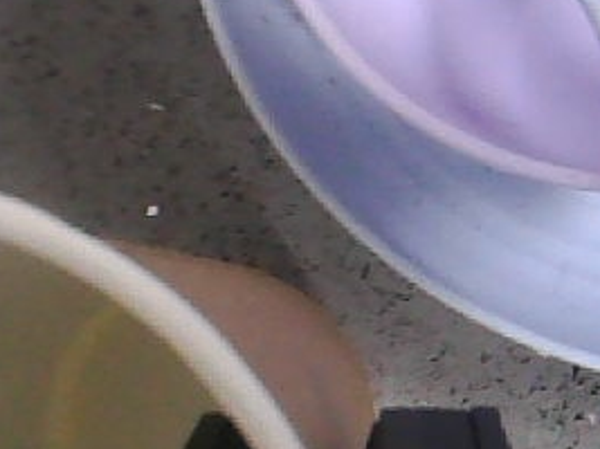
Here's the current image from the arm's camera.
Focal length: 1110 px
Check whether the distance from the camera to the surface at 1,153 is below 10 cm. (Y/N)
N.
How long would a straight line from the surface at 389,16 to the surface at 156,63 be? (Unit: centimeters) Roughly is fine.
I'd say 7 cm.
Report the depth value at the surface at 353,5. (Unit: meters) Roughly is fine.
0.20 m or so.
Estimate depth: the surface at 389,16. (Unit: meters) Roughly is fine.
That's 0.21 m.
